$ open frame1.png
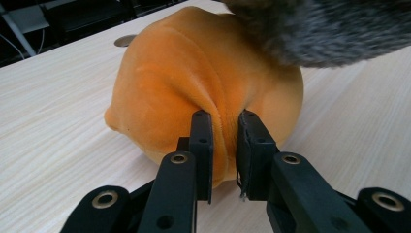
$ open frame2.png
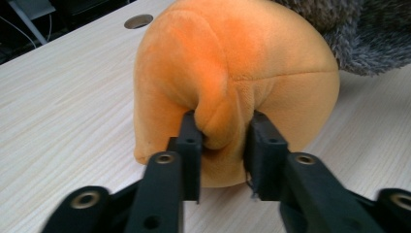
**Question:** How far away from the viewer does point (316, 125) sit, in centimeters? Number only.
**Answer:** 12.3

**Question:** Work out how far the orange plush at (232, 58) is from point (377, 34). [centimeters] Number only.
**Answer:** 12.1

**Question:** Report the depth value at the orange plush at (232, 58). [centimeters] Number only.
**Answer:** 8.7

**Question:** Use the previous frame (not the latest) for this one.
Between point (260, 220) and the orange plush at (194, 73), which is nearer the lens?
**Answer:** orange plush at (194, 73)

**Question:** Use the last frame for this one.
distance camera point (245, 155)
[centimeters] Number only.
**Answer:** 9.4

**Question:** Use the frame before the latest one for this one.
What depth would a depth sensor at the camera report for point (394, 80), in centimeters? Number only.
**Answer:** 24.3

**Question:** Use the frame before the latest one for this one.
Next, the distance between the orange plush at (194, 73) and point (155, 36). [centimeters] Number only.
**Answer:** 2.9

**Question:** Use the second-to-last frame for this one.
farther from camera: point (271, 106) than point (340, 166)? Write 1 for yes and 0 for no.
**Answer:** 0

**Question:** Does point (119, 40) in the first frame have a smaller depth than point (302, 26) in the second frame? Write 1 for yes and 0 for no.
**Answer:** 0

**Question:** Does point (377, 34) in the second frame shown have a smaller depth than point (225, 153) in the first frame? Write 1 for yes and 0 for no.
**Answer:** 0

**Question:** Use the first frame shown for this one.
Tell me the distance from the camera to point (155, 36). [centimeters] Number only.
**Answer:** 10.8

